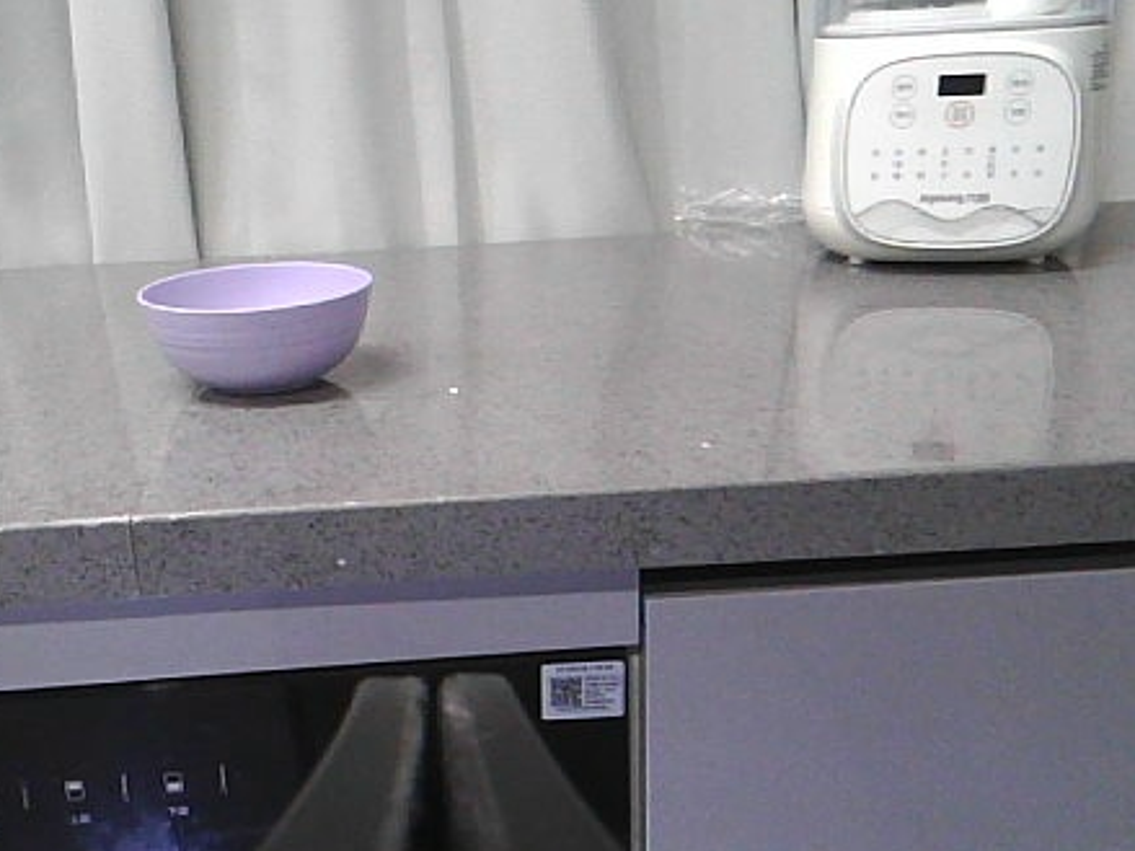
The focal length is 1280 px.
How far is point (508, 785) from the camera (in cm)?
9.5
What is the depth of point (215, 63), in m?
1.133
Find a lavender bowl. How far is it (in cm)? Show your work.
Position in the image: (244, 324)
Opposite edges: (151, 327), (360, 327)
Size in the image = 360 - 151 = 209 px
Real size ≈ 11.4 cm
Depth = focal length × real size / size in the image = 1280 × 11.4 / 209 = 69.8 cm
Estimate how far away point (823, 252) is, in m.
1.036
